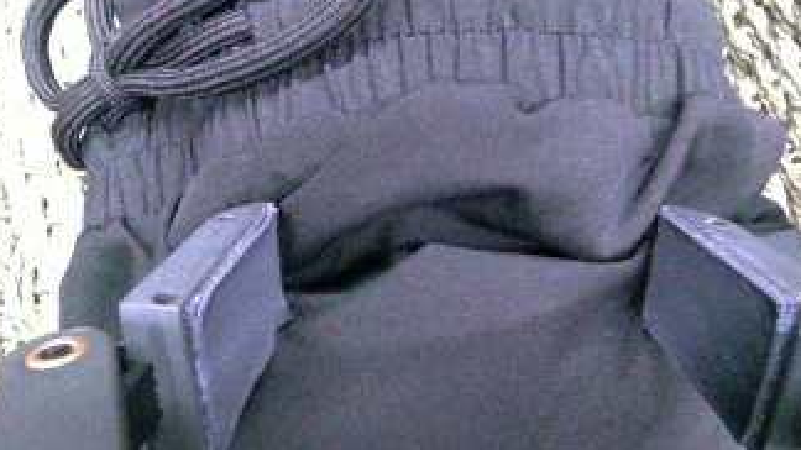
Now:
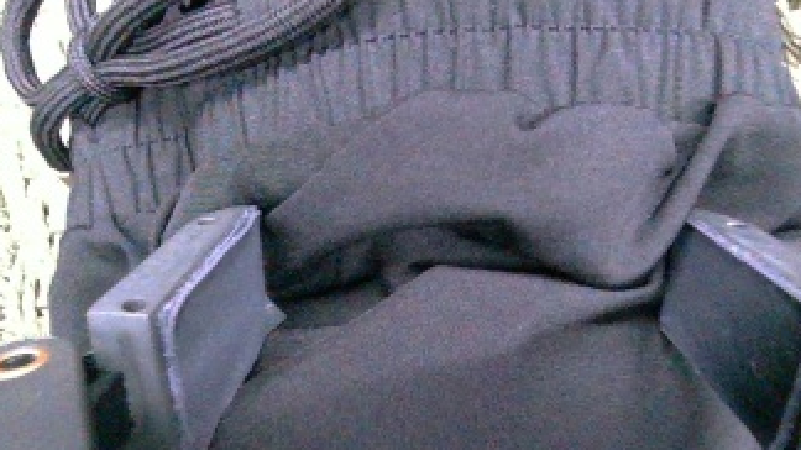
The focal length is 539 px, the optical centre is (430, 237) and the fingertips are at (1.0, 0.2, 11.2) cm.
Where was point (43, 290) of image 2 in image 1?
[42, 278]
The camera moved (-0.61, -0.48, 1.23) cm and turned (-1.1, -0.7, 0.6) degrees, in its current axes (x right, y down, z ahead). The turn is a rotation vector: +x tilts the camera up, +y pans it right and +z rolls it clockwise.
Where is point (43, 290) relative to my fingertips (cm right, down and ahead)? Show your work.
In image 1: (42, 278)
Lens distortion: small
Without the rotation = (42, 278) rotated by (1.1, 0.7, -0.6) degrees = (53, 271)
Disparity in y = 271 - 290 = -19 px
Pixels from centre = 271 - 237 = 34 px
Depth = (focal length * move down - pixels from centre * move ahead) / disparity = (539 * (-0.48) - 34 * 1.23) / (-19) = (-258.72 - 41.82) / (-19) = -300.54 / (-19) = 15.8 cm
Right of the camera: about -11.5 cm
Down from the camera: about 1.6 cm
Offset = (right, down, depth) - fingertips = (-11.5, 1.6, 15.8) - (1.0, 0.2, 11.2) = (-12.5, 1.4, 4.6) cm
Between the fingers? no
